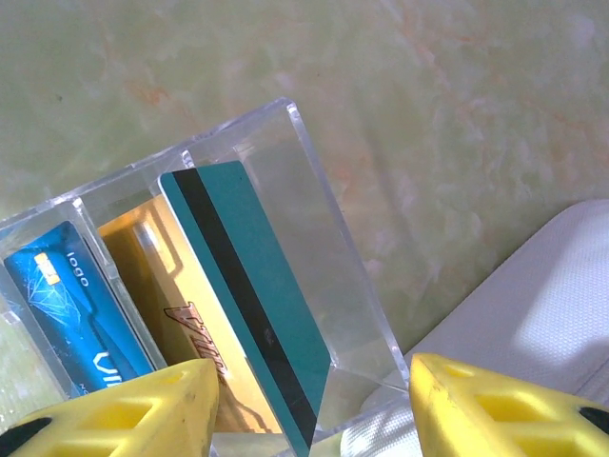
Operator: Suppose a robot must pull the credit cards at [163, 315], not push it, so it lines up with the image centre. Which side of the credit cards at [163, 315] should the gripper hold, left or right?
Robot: Right
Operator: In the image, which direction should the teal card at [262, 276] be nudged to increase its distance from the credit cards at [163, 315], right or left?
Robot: Right
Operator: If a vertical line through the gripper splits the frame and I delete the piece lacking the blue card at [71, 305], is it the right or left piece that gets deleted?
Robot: Right
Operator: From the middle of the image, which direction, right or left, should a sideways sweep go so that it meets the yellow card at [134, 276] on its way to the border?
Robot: Left
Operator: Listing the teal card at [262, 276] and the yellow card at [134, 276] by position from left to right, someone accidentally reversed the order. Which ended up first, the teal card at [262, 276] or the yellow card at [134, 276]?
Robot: The teal card
